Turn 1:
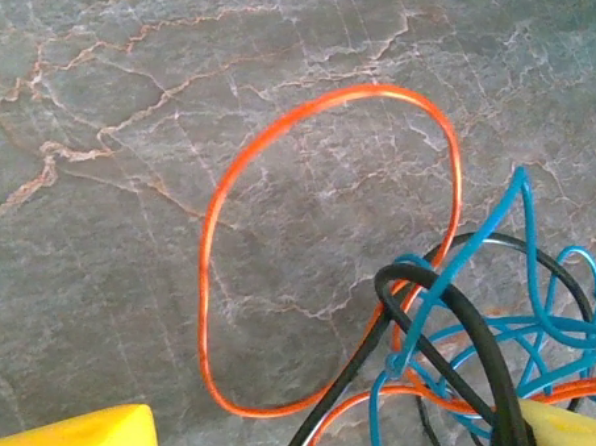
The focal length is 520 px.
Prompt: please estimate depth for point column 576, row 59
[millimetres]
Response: ~183 mm.

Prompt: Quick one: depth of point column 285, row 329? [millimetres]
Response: ~133 mm.

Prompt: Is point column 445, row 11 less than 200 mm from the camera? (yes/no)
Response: Yes.

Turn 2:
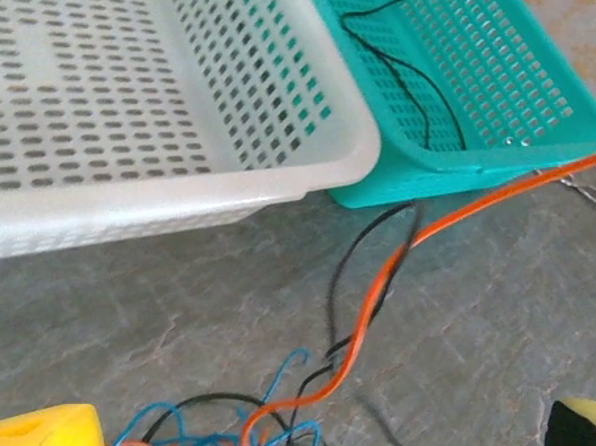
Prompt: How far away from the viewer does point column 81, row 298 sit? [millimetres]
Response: ~268 mm.

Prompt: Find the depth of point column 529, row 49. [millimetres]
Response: ~458 mm.

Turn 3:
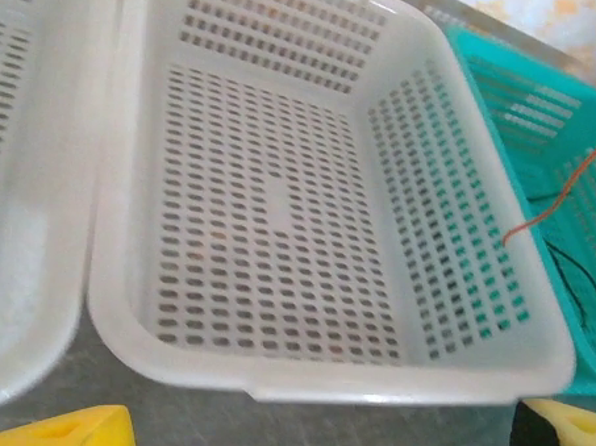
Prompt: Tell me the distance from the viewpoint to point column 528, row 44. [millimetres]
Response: ~583 mm.

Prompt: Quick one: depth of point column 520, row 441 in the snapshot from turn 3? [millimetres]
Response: ~87 mm.

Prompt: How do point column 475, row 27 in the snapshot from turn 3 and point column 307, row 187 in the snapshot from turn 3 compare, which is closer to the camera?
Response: Point column 307, row 187 in the snapshot from turn 3.

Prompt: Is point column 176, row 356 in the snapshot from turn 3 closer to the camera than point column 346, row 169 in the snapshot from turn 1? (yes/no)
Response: No.

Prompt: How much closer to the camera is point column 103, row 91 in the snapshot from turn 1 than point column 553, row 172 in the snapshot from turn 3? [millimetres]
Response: 486 mm.

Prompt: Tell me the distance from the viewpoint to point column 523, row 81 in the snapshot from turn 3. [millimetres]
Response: ~531 mm.

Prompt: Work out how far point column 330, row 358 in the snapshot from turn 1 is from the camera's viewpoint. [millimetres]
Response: ~137 mm.

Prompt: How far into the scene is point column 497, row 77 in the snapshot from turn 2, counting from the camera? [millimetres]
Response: ~481 mm.

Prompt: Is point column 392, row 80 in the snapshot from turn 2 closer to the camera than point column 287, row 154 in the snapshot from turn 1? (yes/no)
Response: No.

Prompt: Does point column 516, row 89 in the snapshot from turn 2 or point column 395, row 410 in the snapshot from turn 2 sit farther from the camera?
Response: Point column 516, row 89 in the snapshot from turn 2.

